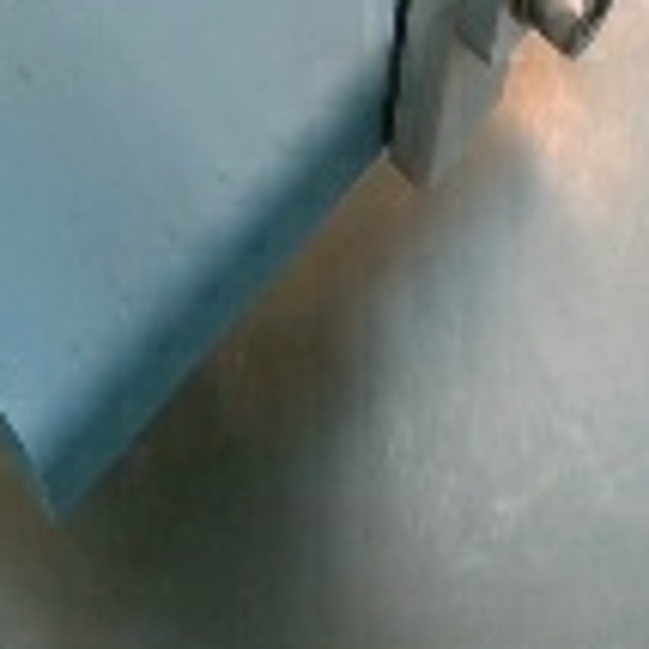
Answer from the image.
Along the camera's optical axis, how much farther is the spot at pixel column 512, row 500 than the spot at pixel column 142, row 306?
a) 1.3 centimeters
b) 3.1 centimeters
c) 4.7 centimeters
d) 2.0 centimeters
c
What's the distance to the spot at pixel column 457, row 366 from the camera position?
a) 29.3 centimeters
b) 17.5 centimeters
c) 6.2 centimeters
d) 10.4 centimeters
b
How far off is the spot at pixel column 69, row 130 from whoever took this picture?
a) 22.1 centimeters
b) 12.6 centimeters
b
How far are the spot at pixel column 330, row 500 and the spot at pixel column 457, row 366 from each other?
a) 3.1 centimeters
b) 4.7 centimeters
a
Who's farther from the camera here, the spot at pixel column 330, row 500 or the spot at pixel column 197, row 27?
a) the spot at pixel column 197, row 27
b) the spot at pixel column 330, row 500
b
